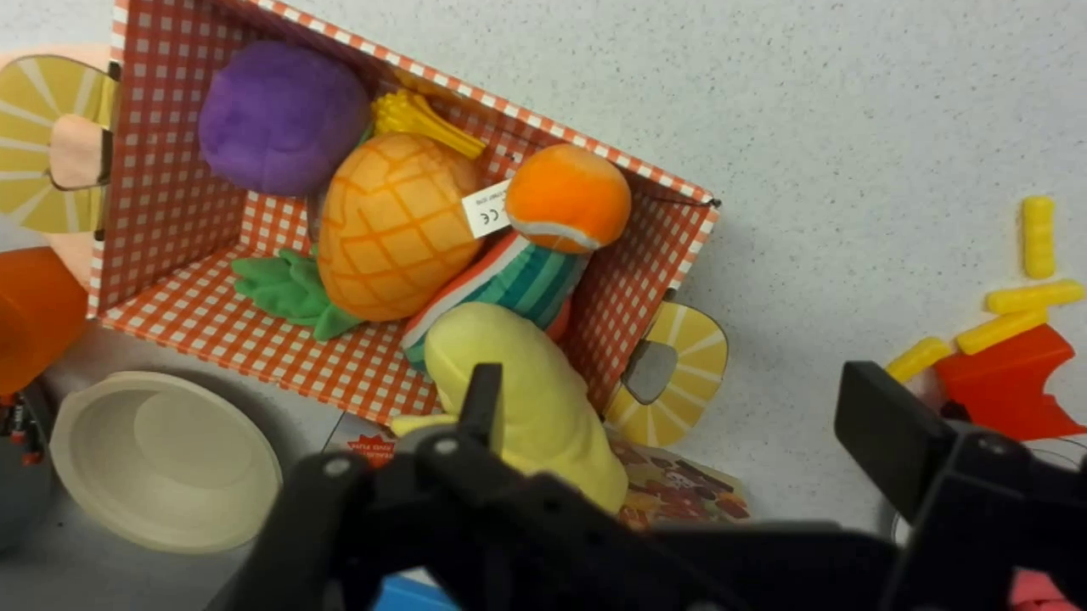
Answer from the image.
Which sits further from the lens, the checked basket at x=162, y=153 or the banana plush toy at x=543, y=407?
The checked basket

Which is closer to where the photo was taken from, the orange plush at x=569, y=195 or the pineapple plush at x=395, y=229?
The orange plush

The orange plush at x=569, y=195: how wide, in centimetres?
5.0 cm

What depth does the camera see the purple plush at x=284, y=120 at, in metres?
0.296 m

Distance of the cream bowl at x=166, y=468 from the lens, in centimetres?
47.3 cm

